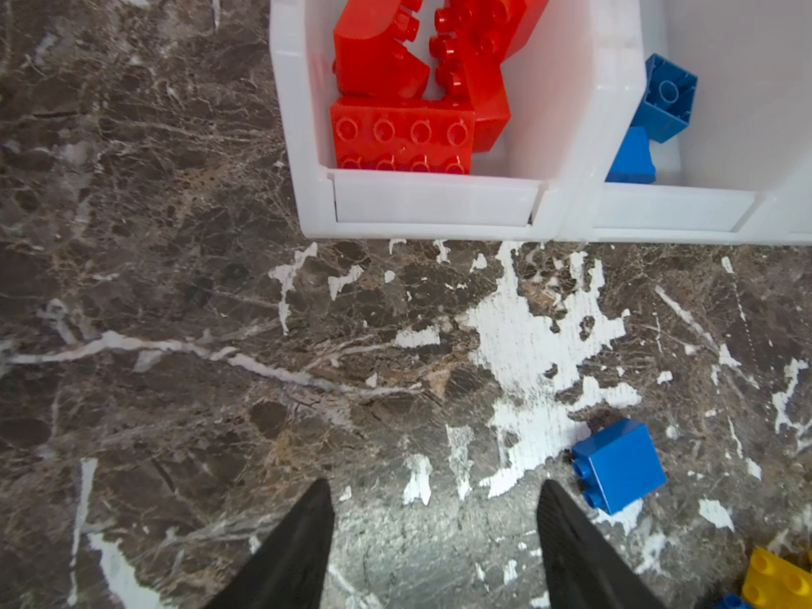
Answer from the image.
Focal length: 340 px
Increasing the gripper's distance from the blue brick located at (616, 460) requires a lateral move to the left.
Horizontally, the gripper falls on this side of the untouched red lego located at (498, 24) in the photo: left
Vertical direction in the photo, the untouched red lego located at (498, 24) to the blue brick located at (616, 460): down.
